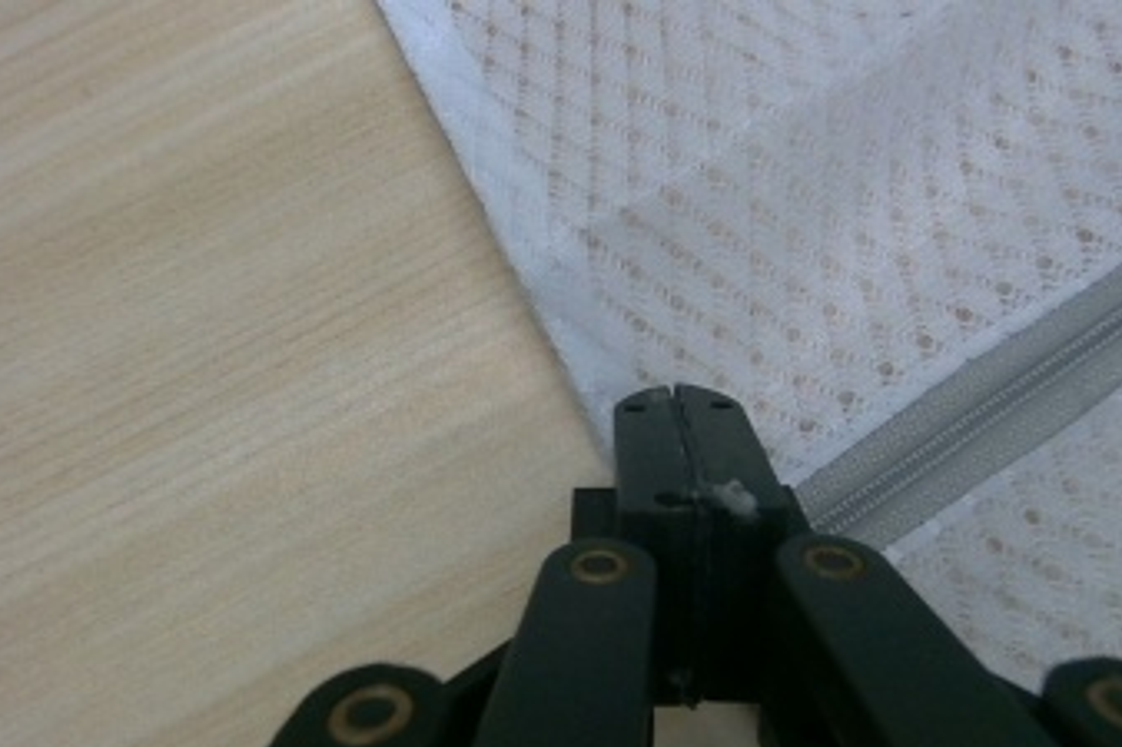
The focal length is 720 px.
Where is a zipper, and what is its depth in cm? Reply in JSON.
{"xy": [1057, 356], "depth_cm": 11.7}
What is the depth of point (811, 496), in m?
0.101
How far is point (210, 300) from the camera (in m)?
0.118
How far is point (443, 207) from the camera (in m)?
0.122
